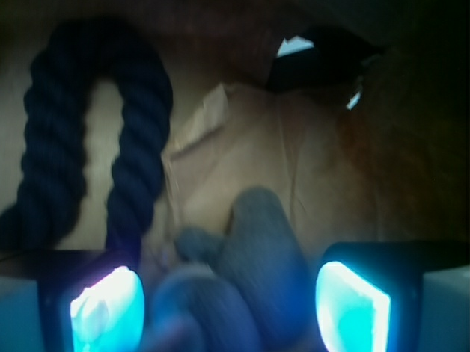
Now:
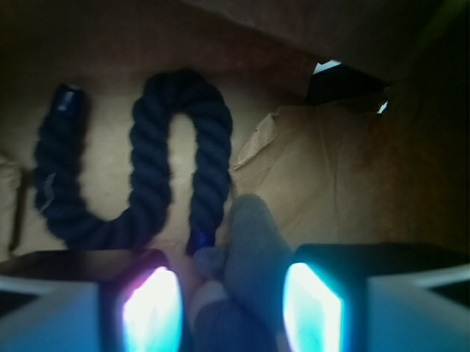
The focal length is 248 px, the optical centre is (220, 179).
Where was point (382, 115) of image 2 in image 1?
[352, 111]
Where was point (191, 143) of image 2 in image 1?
[116, 119]
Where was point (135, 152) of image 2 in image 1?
[30, 121]
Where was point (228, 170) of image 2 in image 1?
[161, 155]
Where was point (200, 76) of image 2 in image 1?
[135, 33]
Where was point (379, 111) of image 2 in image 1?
[348, 106]
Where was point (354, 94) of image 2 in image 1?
[322, 83]
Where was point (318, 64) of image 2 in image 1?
[284, 42]
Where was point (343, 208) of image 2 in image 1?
[299, 218]
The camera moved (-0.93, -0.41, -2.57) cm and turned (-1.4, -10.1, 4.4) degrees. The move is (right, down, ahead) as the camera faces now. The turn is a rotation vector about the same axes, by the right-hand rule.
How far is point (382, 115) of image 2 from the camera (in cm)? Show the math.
Same point in image 1: (352, 111)
Lens distortion: too large to triangulate
Depth by eye ≈ 10.7 cm
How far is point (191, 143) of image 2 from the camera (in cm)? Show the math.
Same point in image 1: (116, 119)
Lens distortion: small
Without the rotation = (116, 119) rotated by (1.4, 10.1, -4.4) degrees = (160, 122)
Disparity in x = 160 − 191 = -31 px
Pixels from centre = 160 − 220 = -60 px
Depth = (focal length × move right − pixels from centre × move ahead) ÷ disparity = (248 × (-0.93) − (-60) × (-2.57)) ÷ (-31) = (-230.64 − 154.2) ÷ (-31) = -384.84 ÷ (-31) = 12.4 cm
